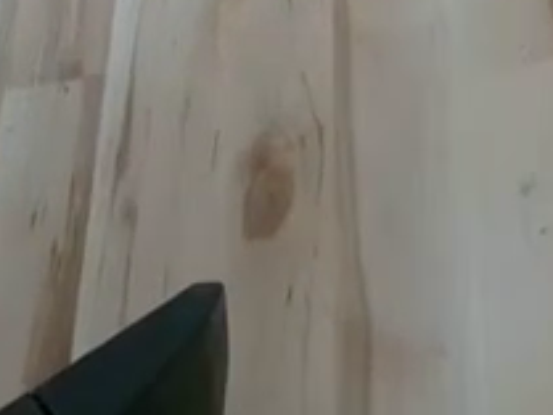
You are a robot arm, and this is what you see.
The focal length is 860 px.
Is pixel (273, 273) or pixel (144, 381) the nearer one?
pixel (144, 381)

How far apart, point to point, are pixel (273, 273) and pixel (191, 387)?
about 0.183 metres

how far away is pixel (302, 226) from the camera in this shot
about 0.275 metres

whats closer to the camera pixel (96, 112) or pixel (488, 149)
pixel (488, 149)

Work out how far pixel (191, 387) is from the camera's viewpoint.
about 0.089 metres

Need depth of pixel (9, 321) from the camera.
about 0.296 metres

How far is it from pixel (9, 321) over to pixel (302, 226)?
about 0.106 metres

